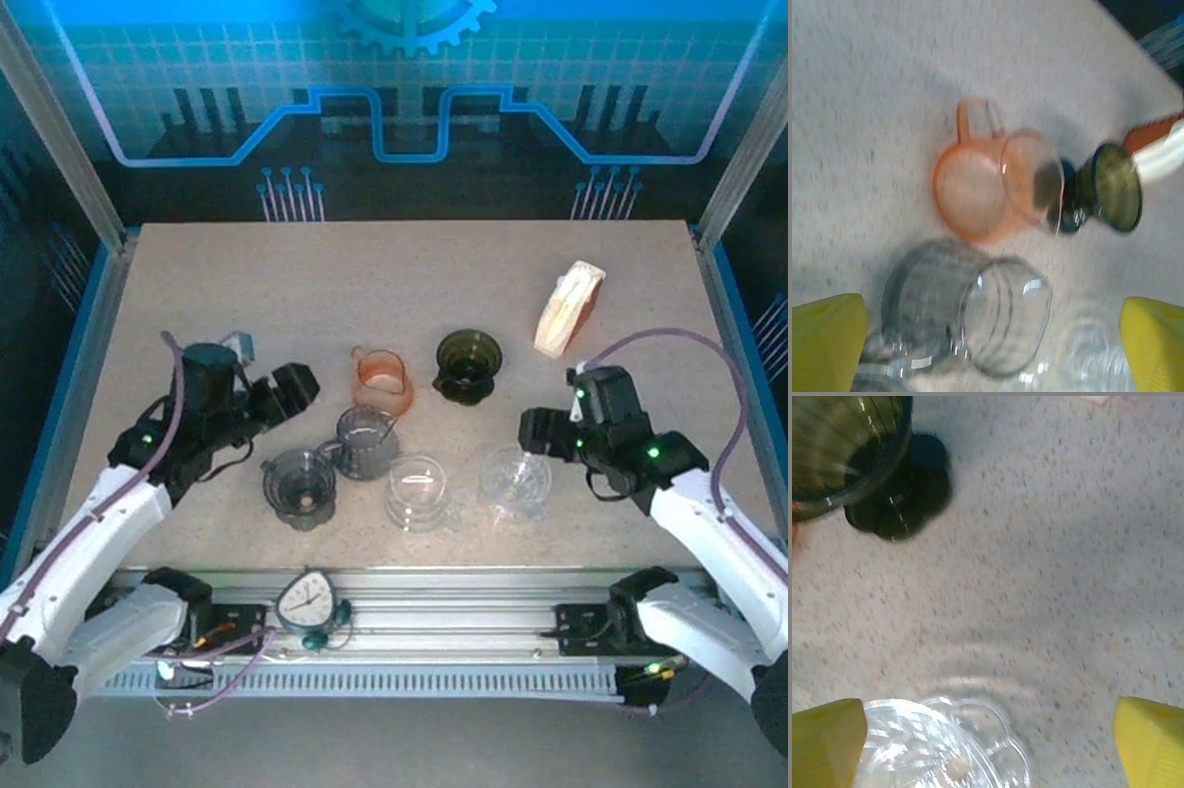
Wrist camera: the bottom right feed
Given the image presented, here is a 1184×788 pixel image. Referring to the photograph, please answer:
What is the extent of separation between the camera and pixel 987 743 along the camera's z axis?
208mm

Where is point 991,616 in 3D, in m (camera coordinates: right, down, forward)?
(0.003, 0.017, 0.224)

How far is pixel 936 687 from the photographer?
0.22 meters

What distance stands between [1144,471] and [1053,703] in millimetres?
166

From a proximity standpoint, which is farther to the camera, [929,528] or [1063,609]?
[929,528]

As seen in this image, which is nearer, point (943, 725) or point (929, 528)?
point (943, 725)

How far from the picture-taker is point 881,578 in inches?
9.93

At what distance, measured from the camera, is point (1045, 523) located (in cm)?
22.7

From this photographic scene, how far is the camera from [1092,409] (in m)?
0.23

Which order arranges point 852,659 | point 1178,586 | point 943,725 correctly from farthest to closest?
point 852,659
point 943,725
point 1178,586

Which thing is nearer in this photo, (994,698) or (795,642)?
(994,698)

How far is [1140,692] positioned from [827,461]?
26.0 cm

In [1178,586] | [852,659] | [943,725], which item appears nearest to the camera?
[1178,586]

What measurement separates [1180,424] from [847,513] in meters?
0.25

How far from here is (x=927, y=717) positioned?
0.22 meters

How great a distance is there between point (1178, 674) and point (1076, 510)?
0.12 m

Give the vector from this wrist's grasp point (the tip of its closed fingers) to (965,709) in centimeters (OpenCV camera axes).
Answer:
(-1.6, 4.4, 12.4)

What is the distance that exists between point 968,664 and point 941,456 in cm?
16.1

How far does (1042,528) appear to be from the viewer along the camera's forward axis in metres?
0.23

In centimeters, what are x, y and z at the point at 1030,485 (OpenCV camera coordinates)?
(3.1, -7.8, 23.5)

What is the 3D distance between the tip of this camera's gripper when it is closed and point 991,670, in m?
0.12

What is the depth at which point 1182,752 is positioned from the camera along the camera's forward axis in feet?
0.20

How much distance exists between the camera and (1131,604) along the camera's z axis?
20.2 cm

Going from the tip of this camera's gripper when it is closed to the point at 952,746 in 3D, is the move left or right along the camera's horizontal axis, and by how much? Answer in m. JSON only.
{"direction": "left", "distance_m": 0.024}

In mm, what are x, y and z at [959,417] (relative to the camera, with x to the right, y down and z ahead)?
(-23, -143, 262)

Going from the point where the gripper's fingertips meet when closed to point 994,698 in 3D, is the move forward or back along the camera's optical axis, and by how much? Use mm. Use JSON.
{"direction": "forward", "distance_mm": 120}

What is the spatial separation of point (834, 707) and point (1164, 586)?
194 millimetres
